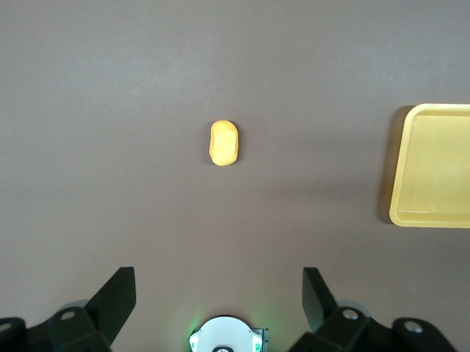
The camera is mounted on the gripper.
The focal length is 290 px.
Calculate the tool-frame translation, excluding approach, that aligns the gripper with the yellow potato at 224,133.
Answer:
1.5 centimeters to the left / 11.5 centimeters up
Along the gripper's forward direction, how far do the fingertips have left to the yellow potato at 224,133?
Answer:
39.4 centimeters
